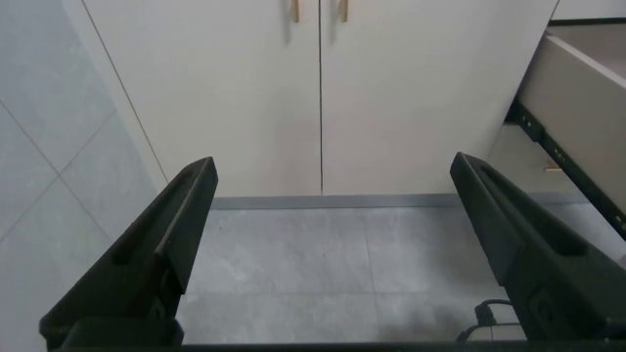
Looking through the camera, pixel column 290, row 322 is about 77 cm away.
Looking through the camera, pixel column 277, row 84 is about 65 cm away.
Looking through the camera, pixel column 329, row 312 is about 79 cm away.
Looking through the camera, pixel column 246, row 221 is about 100 cm away.
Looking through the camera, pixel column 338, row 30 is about 57 cm away.
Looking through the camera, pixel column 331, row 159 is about 80 cm away.
